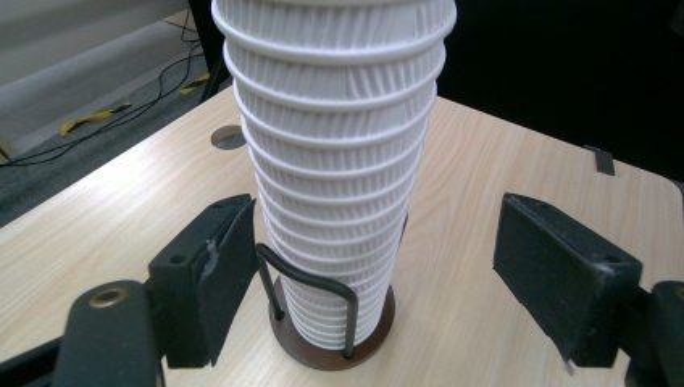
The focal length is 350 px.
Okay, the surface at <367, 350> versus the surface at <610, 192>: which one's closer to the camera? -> surface at <367, 350>
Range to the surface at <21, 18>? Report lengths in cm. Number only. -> 118.0
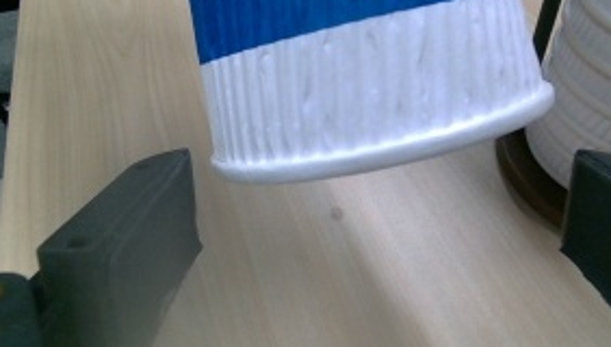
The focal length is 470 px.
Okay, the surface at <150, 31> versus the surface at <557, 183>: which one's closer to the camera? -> surface at <557, 183>
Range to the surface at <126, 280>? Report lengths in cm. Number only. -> 7.3
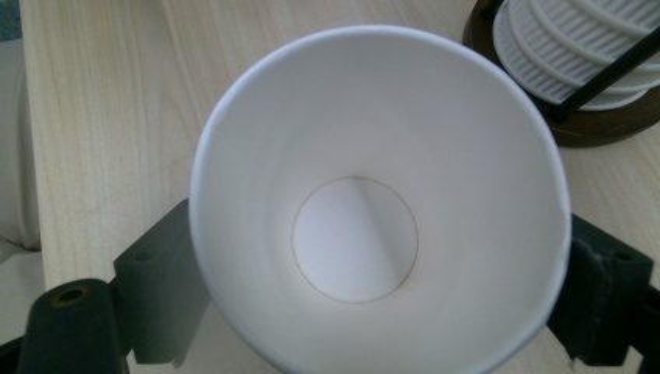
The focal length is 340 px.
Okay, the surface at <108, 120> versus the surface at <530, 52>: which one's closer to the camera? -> surface at <530, 52>
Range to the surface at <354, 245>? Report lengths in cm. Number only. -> 15.1
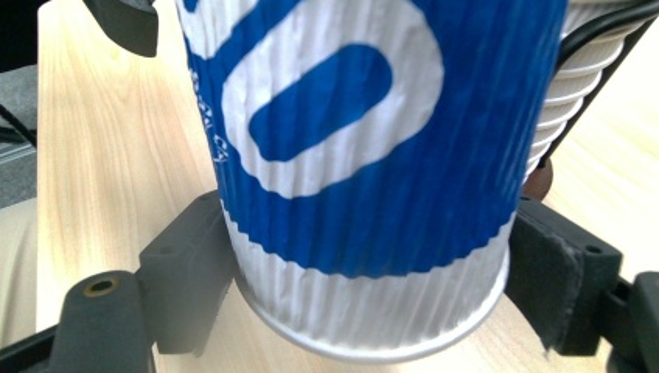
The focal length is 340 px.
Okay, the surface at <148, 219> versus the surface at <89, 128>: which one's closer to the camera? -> surface at <148, 219>
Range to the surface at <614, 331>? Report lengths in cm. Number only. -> 6.3
